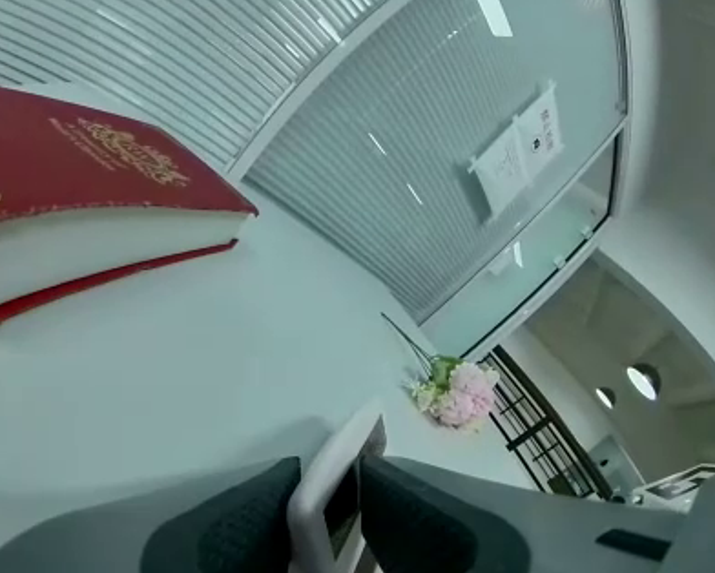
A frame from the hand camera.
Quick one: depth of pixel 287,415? ~158 millimetres.
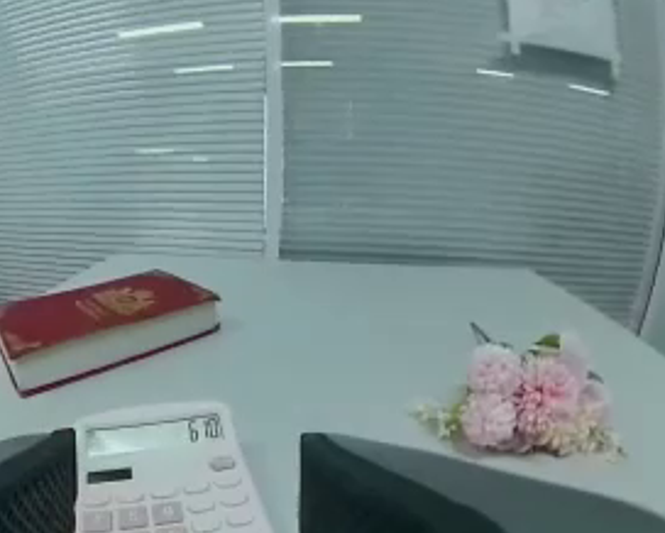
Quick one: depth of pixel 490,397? ~319 millimetres.
